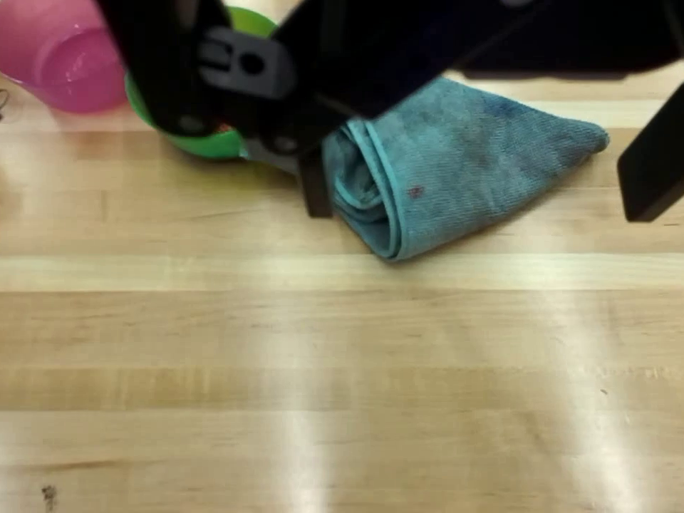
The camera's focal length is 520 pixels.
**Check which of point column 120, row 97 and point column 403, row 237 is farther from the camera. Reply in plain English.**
Point column 120, row 97.

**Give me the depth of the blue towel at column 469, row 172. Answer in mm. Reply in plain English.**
It's roughly 307 millimeters from the lens.

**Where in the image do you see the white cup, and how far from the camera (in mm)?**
The camera can't see the white cup from here.

